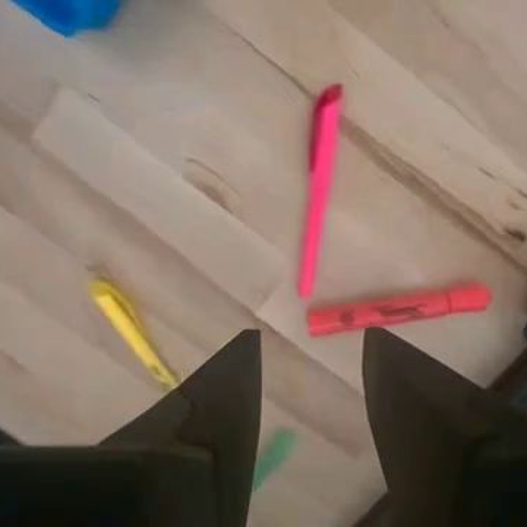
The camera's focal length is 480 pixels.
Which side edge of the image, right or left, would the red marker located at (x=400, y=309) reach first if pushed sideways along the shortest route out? right
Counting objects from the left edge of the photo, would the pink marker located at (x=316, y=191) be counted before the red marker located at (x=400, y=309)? yes
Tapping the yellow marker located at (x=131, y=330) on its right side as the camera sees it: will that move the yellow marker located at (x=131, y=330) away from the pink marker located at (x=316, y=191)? yes
